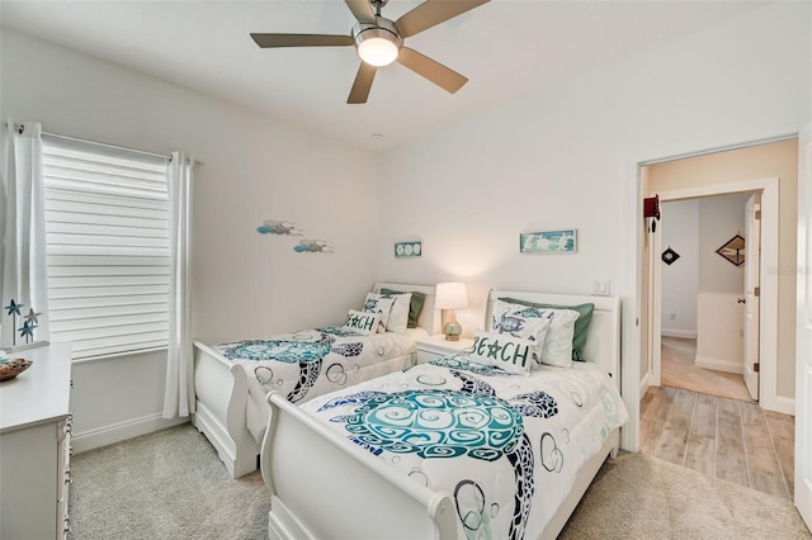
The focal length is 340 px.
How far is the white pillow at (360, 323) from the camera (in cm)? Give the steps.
Endpoints: (345, 319), (378, 324)
Real size: about 34.5 cm
Size in pixels = sqrt((378 - 345)^2 + (324 - 319)^2) = 33 px
Depth = focal length * real size / size in pixels = 340 * 34.5 / 33 = 355.5 cm
